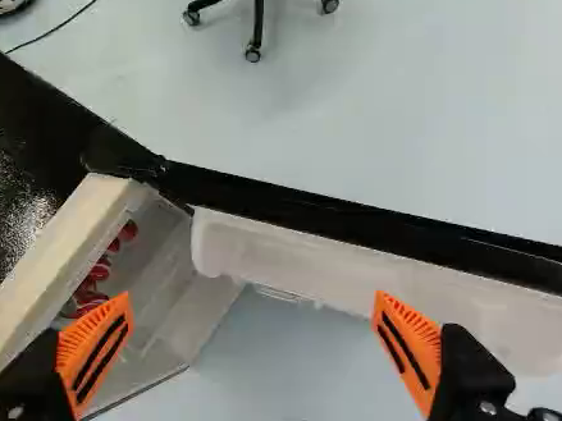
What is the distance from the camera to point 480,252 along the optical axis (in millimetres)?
262

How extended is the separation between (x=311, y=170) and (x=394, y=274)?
2.903 feet

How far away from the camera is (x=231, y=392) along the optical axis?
94.6 centimetres

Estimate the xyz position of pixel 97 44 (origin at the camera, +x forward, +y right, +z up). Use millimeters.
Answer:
(1508, -924, 840)

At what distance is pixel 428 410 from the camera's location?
12.5 cm

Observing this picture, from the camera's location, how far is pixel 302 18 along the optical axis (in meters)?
1.389

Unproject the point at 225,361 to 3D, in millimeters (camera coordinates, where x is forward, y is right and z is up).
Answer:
(976, -184, -503)

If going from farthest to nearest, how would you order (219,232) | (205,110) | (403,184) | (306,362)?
(205,110), (403,184), (306,362), (219,232)

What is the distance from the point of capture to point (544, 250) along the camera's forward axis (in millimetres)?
257

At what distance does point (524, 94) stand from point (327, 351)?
3.720 feet

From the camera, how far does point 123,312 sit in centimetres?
16.2

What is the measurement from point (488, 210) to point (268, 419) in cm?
97.6

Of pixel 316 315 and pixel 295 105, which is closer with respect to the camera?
pixel 316 315

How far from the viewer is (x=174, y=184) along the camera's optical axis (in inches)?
11.96

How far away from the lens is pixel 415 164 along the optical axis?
3.736ft

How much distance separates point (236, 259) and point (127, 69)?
4.787 ft

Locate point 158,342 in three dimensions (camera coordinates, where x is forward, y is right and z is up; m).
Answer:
(0.807, -0.345, -0.369)

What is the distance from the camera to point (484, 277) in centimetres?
26.4

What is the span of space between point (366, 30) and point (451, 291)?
52.15 inches

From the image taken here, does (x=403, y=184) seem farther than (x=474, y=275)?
Yes

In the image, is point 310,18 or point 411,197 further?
point 310,18

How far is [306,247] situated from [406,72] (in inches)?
46.37

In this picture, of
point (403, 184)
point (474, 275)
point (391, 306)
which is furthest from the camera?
point (403, 184)
